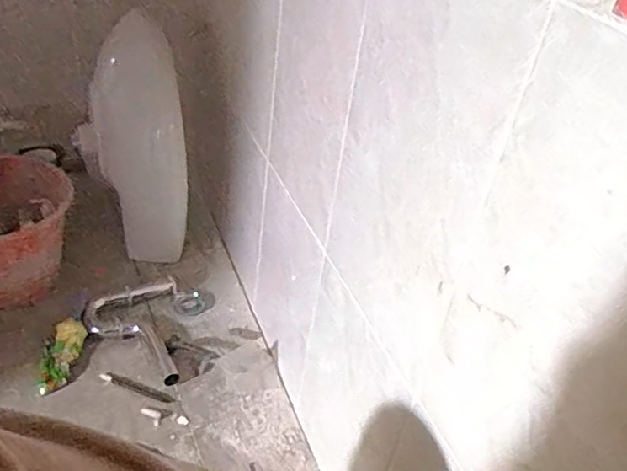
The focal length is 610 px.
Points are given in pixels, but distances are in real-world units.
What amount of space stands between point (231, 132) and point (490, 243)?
795 mm

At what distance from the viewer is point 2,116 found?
4.772 feet

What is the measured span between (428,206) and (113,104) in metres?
0.822

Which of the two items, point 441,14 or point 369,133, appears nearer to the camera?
point 441,14

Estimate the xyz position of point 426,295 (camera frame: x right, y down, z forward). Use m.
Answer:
(0.108, 0.058, 0.592)

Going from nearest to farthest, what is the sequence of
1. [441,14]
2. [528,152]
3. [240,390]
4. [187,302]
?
[528,152] < [441,14] < [240,390] < [187,302]

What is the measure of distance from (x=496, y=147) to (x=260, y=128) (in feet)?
2.518

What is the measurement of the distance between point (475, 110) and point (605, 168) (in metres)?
0.129

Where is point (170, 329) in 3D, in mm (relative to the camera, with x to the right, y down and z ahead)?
(-275, 180, 1153)

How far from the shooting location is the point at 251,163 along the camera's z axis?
124.2 centimetres

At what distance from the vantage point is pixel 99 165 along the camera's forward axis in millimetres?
1295

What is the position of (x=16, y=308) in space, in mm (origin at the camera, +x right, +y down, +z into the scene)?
(-565, 139, 1122)

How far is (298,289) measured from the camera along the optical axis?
111.1 cm

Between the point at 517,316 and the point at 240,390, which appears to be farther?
the point at 240,390

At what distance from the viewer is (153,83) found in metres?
1.156

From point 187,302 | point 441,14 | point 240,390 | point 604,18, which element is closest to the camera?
point 604,18

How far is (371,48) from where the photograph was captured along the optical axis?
625 mm

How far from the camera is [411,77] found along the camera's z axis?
581 mm

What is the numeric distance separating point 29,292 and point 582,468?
99.4cm

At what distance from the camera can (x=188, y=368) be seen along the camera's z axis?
1059 millimetres

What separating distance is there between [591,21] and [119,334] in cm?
93.5

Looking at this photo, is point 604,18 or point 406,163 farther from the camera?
point 406,163

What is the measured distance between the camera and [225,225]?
129.4cm
